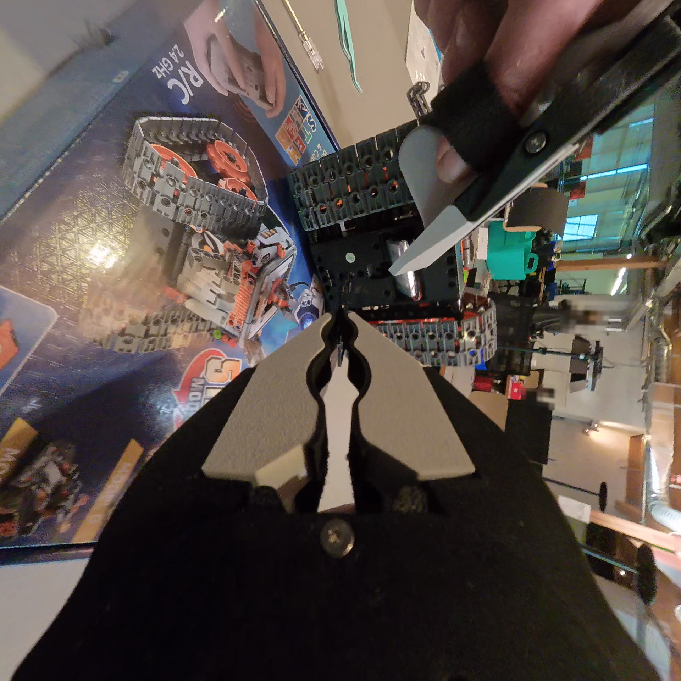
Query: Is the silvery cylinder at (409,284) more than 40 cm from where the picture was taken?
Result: No
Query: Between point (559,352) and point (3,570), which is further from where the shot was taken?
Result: Point (559,352)
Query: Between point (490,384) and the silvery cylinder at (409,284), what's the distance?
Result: Approx. 462.0 cm
